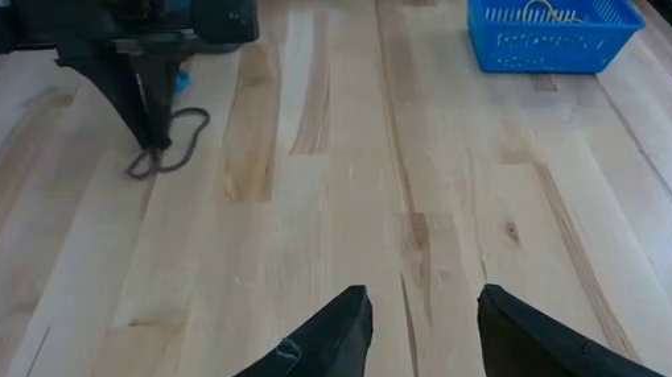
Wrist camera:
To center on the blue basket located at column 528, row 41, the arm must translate right.
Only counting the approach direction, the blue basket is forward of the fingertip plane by 13.2 inches.
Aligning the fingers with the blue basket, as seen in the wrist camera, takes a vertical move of 3.3 inches up.
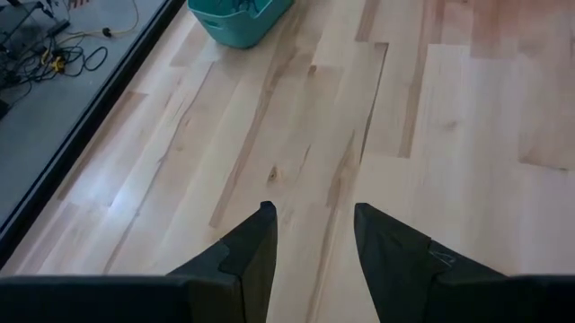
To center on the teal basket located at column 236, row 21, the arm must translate left.
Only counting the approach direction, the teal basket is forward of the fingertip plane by 11.9 inches.
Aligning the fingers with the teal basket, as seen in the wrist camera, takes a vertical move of 3.9 inches up.
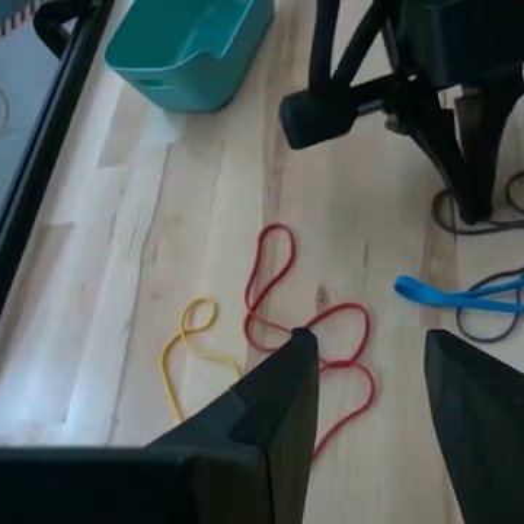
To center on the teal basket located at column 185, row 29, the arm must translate left.
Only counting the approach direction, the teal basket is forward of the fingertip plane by 15.9 inches.
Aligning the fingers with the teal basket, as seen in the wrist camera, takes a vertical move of 4.6 inches up.
